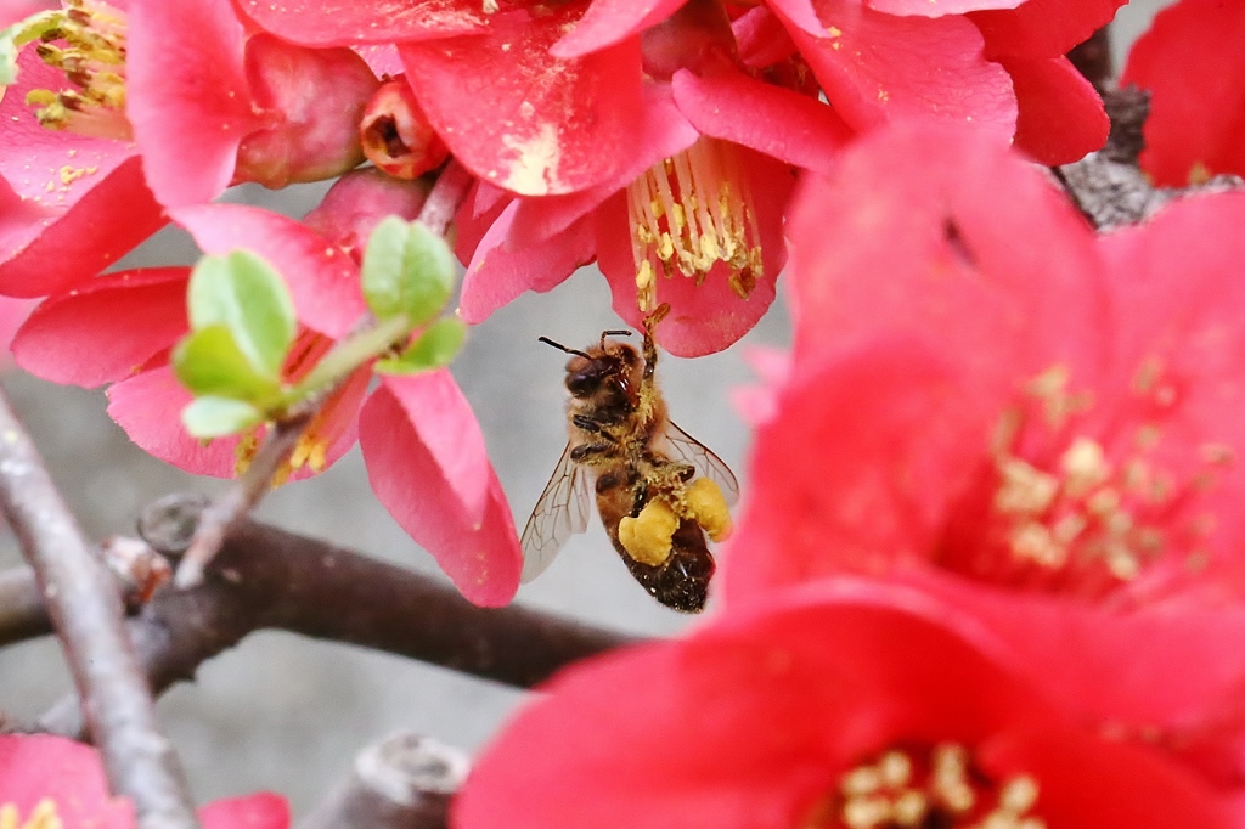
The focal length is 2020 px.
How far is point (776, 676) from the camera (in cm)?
7.6
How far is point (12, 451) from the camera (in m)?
0.100
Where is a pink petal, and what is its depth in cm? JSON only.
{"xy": [948, 254], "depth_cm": 8.0}
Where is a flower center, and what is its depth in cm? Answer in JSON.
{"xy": [1086, 494], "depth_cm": 8.3}
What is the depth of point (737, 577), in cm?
7.7
